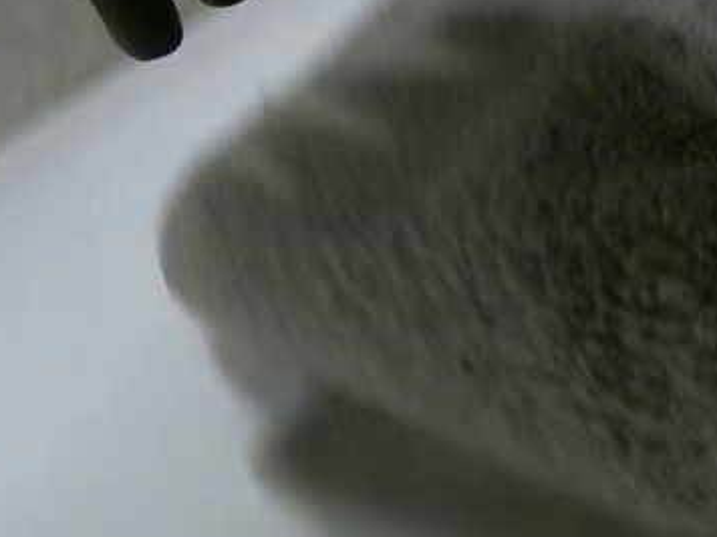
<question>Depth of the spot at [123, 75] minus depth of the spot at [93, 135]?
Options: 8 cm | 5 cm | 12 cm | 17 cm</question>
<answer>12 cm</answer>
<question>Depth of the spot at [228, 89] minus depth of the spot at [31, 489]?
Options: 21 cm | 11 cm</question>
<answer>21 cm</answer>
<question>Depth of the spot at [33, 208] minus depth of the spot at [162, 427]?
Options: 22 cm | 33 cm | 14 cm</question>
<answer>22 cm</answer>
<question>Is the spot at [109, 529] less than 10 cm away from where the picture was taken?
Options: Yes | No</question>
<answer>No</answer>
